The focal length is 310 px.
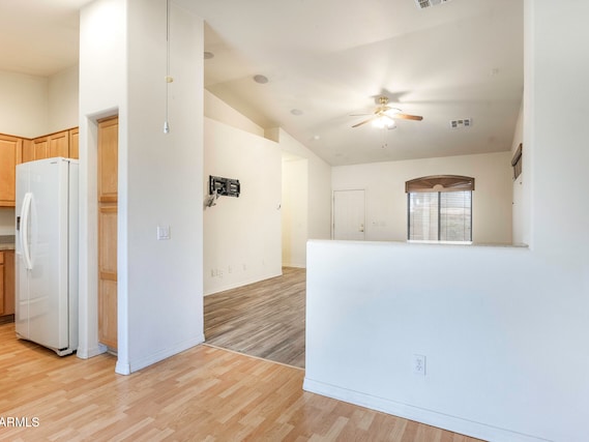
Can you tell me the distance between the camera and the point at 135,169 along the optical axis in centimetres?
261

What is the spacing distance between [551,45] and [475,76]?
309cm

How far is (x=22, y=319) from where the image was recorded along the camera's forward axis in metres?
3.19

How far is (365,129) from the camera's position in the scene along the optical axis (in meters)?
6.74

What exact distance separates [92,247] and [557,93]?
361 cm

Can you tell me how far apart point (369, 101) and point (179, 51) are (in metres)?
3.33

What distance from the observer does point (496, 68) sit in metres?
4.10

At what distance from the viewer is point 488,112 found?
544 centimetres

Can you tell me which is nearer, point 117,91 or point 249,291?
point 117,91

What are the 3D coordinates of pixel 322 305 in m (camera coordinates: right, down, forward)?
(0.20, 0.61, 2.25)

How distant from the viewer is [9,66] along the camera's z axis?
13.0 feet

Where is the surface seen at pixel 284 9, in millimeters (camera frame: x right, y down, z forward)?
(-102, -2108, 3132)

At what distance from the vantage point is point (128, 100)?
2584mm

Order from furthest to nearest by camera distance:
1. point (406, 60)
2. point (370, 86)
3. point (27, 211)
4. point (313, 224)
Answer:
point (313, 224) → point (370, 86) → point (406, 60) → point (27, 211)

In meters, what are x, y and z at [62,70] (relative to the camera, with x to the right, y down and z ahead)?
(-3.07, -1.99, 4.19)

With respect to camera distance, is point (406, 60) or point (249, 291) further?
point (249, 291)

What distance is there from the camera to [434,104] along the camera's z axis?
17.3 feet

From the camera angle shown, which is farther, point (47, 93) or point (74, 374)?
point (47, 93)

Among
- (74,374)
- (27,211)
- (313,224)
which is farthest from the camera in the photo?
(313,224)

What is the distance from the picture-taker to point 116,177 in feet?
9.16

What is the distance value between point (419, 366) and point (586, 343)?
0.84 m

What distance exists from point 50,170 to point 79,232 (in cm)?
62

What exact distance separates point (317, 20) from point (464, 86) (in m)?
2.64
